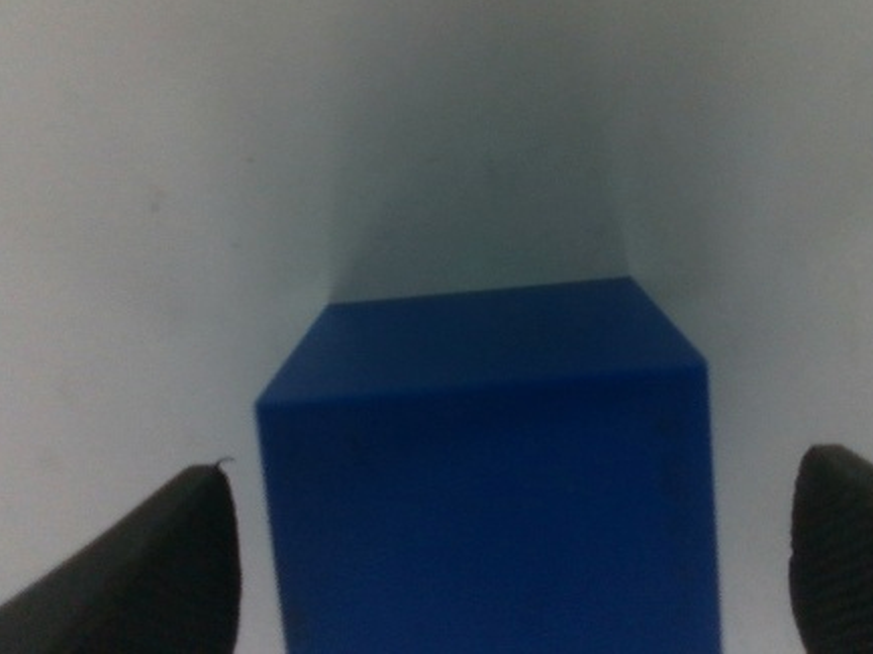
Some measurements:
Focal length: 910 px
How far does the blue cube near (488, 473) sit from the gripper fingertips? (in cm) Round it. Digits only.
2
